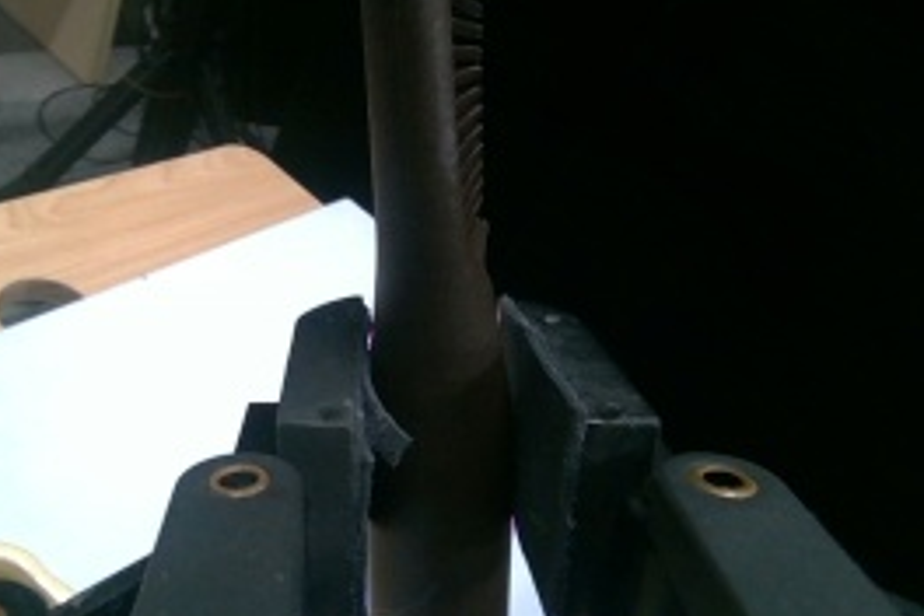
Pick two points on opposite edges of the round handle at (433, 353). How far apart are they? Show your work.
Actual span ≈ 1.5 cm
Opposite edges: (372, 354), (498, 352)
Span in the image = √((498 - 372)² + (354 - 352)²) = 126 px
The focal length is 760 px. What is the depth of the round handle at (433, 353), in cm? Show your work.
Depth = focal length · actual span / span in the image = 760 · 1.5 / 126 = 9.0 cm
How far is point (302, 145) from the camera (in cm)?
141.3
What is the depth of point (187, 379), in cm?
38.9
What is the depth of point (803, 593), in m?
0.06
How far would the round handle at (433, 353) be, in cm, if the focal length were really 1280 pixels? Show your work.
Depth = focal length · actual span / span in the image = 1280 · 1.5 / 126 = 15.2 cm
